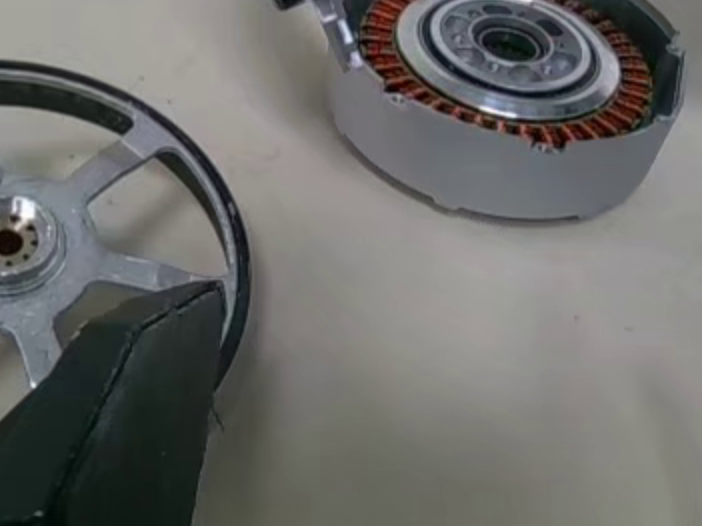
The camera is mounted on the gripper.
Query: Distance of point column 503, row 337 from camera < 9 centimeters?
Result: no
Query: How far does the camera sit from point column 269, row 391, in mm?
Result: 139 millimeters
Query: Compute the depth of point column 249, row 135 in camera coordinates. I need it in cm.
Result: 17.5 centimeters
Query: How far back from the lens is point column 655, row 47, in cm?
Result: 18.5 centimeters
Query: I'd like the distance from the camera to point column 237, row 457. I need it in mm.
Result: 131 millimeters
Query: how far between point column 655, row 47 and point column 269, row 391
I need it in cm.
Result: 12.5 centimeters
